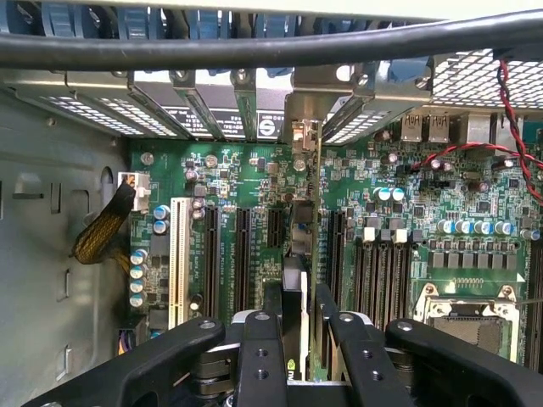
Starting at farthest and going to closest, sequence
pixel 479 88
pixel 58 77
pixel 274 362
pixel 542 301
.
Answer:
1. pixel 542 301
2. pixel 479 88
3. pixel 58 77
4. pixel 274 362

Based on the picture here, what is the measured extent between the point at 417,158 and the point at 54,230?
21.6 cm

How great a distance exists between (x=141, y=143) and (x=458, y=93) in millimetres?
187

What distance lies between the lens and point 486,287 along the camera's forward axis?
23.0 cm

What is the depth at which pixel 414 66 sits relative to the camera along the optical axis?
0.10 meters

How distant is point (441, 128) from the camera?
8.27 inches

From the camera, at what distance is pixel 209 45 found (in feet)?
0.26

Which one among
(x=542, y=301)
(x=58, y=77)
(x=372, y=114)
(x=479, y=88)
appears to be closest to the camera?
(x=58, y=77)

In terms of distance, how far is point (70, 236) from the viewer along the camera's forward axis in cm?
16.6

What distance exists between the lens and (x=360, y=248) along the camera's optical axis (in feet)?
0.73

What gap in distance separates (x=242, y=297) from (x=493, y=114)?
0.19 metres

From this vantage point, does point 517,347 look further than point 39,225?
Yes

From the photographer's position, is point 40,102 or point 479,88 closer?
point 40,102

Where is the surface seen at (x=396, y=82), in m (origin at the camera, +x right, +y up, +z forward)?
(0.042, 0.042, 0.112)

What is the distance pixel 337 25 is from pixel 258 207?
0.452ft

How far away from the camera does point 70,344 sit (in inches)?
6.69

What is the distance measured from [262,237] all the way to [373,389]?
0.513 feet

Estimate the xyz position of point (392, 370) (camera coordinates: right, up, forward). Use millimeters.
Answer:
(29, -39, 78)

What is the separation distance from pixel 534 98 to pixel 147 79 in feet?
0.62

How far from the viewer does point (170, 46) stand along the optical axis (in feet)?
0.26

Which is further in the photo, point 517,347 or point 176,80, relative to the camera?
point 517,347

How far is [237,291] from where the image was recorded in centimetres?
22.0

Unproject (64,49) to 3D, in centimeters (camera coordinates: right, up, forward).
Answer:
(-4.9, 3.7, 7.8)
